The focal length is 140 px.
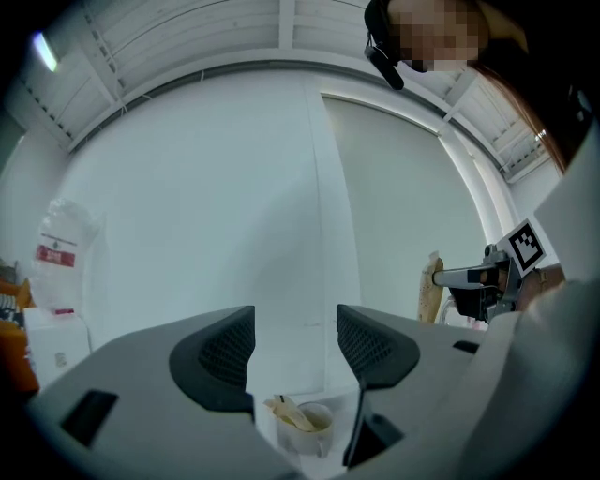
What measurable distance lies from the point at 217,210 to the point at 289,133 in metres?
0.440

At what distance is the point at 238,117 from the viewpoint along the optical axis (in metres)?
0.549

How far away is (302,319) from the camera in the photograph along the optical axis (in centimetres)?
33.9

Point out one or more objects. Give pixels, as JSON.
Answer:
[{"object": "white cup", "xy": [314, 430]}]

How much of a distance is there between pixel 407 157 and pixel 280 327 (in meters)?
1.343

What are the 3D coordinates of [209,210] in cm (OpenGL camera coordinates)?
(-28.4, 9.1, -39.9)

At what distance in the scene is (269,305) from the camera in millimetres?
342

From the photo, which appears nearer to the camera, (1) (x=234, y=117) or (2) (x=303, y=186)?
(2) (x=303, y=186)

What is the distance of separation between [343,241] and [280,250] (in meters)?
0.186

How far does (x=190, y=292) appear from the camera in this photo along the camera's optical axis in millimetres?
328

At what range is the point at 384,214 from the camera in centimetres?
66.2

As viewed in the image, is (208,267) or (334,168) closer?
(208,267)

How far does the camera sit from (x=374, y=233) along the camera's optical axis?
0.620m

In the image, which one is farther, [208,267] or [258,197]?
[258,197]

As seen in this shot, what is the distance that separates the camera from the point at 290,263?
377mm

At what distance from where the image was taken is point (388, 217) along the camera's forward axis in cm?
66.0

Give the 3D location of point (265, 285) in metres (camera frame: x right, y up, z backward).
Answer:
(-0.088, -0.121, -0.355)

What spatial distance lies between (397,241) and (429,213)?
0.412 m
